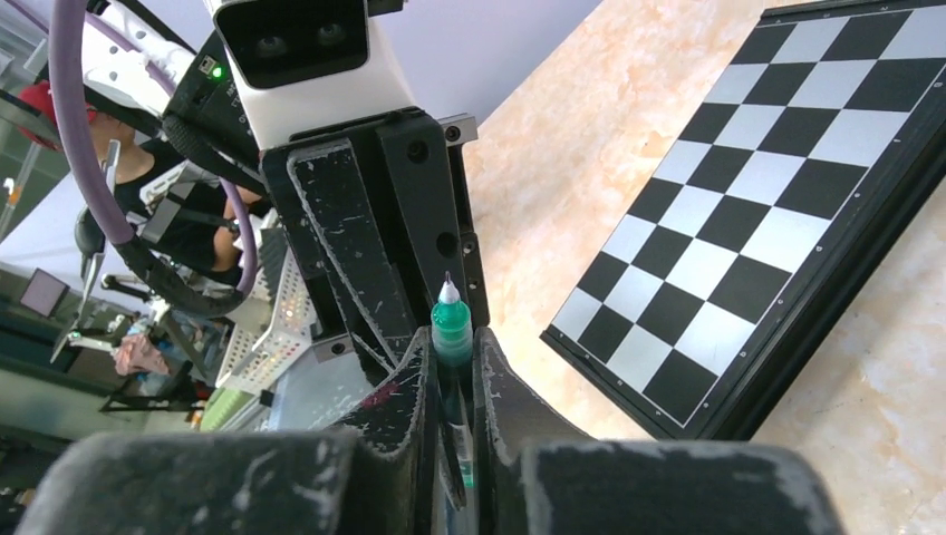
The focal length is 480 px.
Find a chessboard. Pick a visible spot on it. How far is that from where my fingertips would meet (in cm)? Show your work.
Where the fingertips would meet: pixel (460, 337), depth ≈ 14.9 cm
Chessboard: pixel (799, 172), depth ≈ 29.3 cm
Forward = object depth - fingertip depth = 29.3 - 14.9 = 14.4 cm
Right of the fingertips ≈ 20.4 cm
Down from the fingertips ≈ -8.1 cm
Distance = √(forward² + right² + down²) = √(14.4² + 20.4² + (-8.1)²) = 26.3 cm
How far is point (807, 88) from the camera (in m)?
0.32
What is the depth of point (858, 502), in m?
0.23
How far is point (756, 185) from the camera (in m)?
0.31
